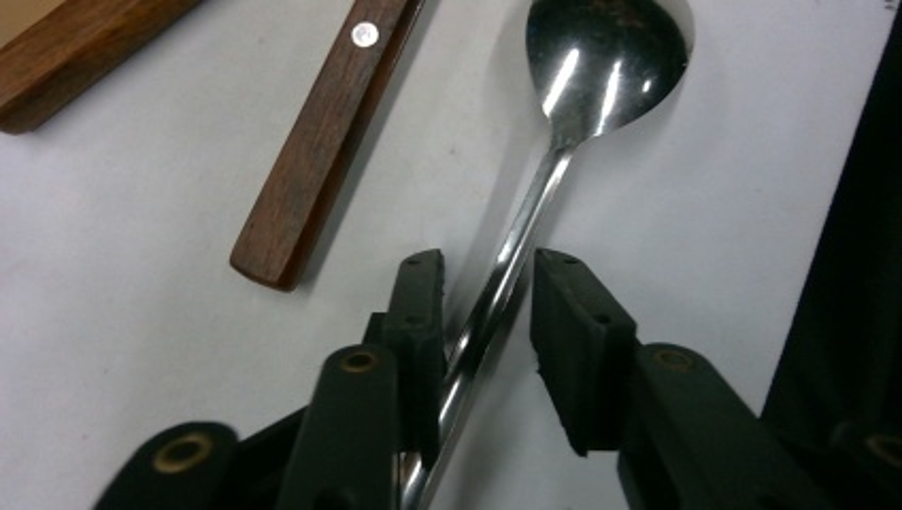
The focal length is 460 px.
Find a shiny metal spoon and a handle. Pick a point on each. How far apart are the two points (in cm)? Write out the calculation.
Shiny metal spoon: pixel (605, 45), depth ≈ 9.8 cm
Handle: pixel (290, 213), depth ≈ 10.5 cm
Gap in the image plane ≈ 7.8 cm
Depth gap = 10.5 − 9.8 = 0.7 cm
Distance = √(gap in the image plane² + depth gap²) = √(7.8² + 0.7²) = 7.8 cm
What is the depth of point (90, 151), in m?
0.118
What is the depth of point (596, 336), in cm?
6.8
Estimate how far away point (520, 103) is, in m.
0.112
